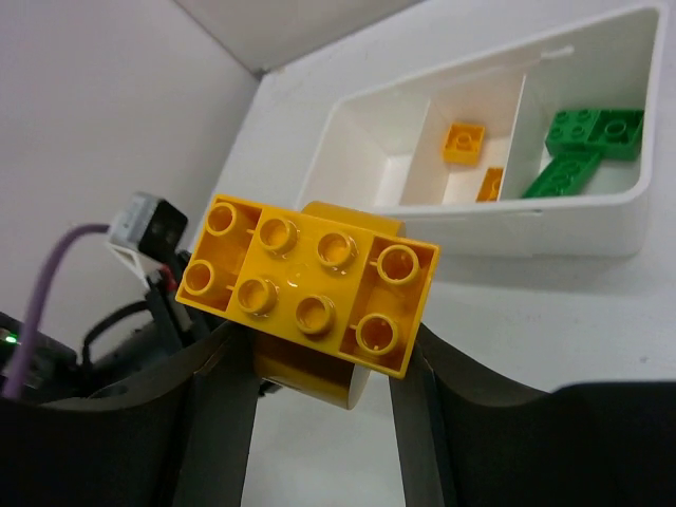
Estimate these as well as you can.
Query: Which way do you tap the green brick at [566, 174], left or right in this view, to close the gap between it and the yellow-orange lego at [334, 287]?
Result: left
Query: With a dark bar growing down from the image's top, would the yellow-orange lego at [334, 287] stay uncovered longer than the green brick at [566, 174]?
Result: yes
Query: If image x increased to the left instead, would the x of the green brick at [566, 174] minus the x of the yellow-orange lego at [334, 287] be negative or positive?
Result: negative
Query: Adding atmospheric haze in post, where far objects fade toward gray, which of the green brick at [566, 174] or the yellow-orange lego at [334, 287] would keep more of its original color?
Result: the yellow-orange lego
